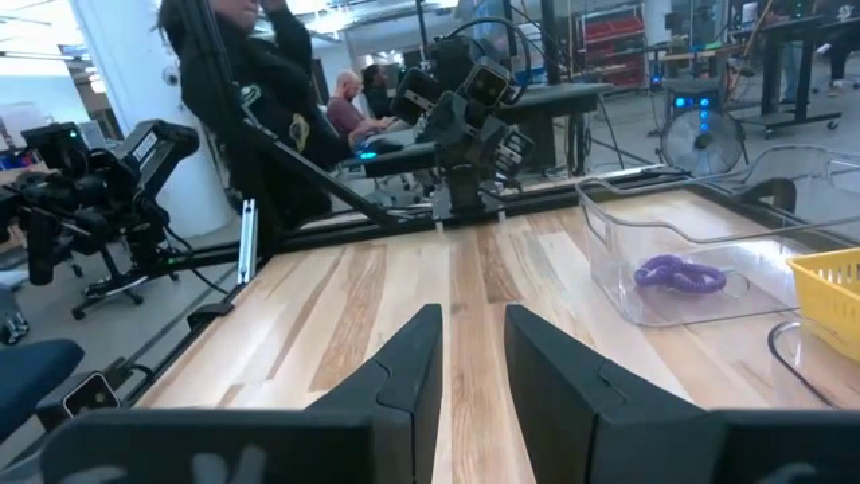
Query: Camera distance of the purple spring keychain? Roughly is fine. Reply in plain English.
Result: Looking through the camera, the purple spring keychain is about 43 cm away.
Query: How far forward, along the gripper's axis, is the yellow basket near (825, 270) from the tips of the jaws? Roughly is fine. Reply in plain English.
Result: Moving straight along its axis, the tool tip reaches the level of the yellow basket after 22 cm.
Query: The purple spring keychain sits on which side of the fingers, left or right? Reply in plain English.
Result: Relative to the end effector, the purple spring keychain falls on the right.
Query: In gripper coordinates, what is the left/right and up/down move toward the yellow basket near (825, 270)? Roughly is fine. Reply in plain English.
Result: The alignment correction needed for the yellow basket near (825, 270) in the gripper's frame is 30 cm to the right and 9 cm down.
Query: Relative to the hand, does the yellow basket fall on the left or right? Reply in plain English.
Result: Measured against the claw, the yellow basket lies right.
